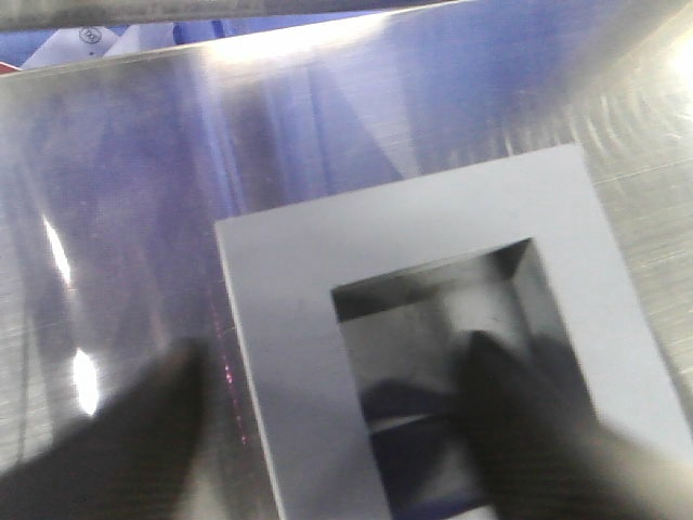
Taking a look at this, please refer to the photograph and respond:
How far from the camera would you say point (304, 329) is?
119 millimetres

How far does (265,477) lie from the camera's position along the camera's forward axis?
0.589 feet

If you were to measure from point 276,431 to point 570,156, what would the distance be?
101 mm

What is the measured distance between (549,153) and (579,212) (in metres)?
0.017

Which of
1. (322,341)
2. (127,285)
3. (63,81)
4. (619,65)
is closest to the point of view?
(322,341)

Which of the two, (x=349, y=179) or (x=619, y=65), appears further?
(x=619, y=65)

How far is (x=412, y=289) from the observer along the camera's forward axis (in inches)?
5.50

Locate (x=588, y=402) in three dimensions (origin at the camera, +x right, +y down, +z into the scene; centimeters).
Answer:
(5.3, 3.5, 11.3)

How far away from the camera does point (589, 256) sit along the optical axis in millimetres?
135

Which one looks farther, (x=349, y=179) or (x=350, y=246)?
(x=349, y=179)

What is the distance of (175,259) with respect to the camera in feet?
0.633

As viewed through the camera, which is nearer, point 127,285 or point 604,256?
point 604,256

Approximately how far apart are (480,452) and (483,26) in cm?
20.7

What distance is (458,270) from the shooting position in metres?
0.139

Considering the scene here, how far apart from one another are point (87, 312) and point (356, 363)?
0.337 feet

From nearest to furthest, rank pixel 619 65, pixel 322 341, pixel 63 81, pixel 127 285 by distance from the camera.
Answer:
1. pixel 322 341
2. pixel 127 285
3. pixel 63 81
4. pixel 619 65

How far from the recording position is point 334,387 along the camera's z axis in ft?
0.382

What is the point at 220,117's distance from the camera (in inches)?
8.34

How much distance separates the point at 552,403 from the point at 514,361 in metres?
0.015

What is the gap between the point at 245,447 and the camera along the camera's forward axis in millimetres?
181

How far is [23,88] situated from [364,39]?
5.47 inches

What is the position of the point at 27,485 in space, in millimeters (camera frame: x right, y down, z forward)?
(-36, 30, 64)

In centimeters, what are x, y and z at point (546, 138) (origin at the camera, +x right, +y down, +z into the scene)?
(9.3, -4.3, 23.7)
